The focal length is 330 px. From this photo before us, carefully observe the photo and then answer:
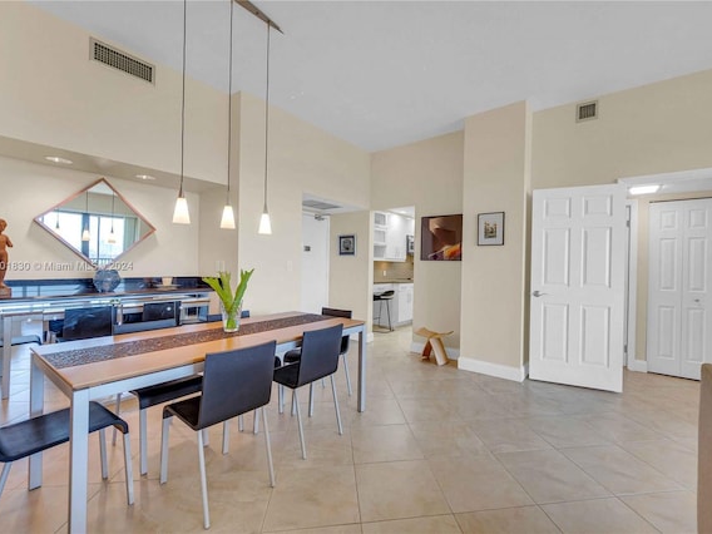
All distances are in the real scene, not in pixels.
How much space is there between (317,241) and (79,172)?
10.4ft

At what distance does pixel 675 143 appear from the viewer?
295cm

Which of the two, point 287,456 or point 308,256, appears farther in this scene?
point 308,256

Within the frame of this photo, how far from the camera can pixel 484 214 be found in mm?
3748

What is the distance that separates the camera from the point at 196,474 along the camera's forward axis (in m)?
1.99

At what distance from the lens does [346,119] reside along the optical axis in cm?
415

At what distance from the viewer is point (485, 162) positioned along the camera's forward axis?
374 centimetres

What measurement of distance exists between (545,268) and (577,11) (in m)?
2.27

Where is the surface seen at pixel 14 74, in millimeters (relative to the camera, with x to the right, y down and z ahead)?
(-2443, -1383, 2491)

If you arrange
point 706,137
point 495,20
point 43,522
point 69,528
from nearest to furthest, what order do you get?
point 69,528, point 43,522, point 495,20, point 706,137

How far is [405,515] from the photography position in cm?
163

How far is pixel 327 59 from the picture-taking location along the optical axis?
116 inches

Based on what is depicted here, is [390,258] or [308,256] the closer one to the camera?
[308,256]

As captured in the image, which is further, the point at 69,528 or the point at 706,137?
the point at 706,137

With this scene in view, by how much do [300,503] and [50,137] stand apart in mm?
3170

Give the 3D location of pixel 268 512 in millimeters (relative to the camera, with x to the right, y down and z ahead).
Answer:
(-433, 1232, 1673)

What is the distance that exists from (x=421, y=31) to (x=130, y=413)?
12.6 ft

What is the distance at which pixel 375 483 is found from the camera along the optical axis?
1877 millimetres

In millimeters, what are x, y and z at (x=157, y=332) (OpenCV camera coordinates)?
(-1367, 455, 2347)

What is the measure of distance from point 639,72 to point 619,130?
53 centimetres

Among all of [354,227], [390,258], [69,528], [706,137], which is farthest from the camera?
[390,258]

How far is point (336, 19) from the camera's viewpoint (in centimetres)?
244

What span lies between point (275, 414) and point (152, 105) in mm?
3011
